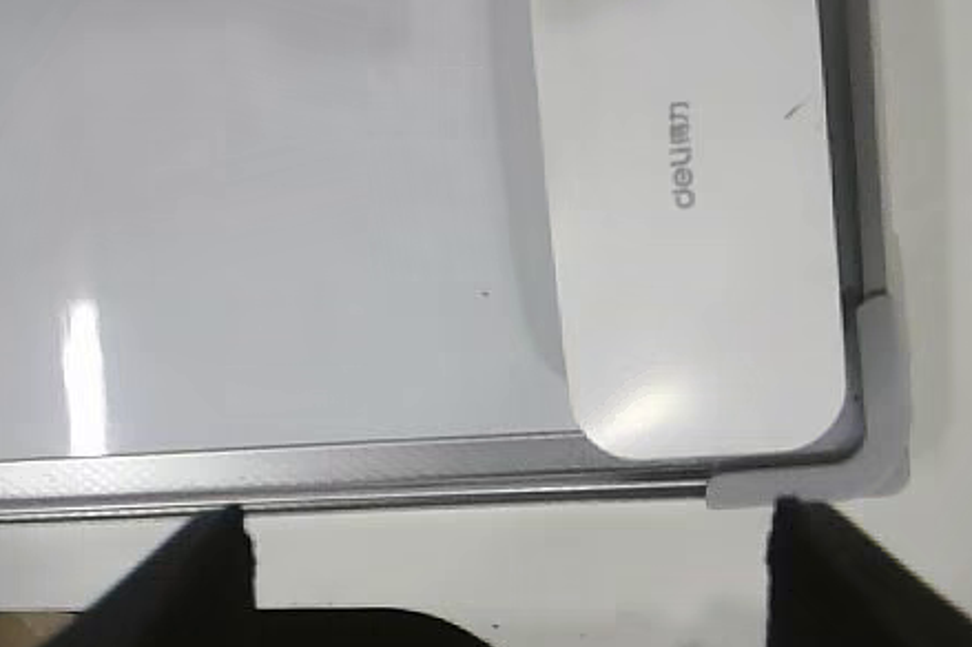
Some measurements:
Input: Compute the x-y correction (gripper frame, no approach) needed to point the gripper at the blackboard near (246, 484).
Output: Left 0.069 m, down 0.087 m.
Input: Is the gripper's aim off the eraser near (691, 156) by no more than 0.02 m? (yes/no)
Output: No.
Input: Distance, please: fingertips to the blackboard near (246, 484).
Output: 0.197 m.
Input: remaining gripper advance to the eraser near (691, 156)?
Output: 0.138 m.
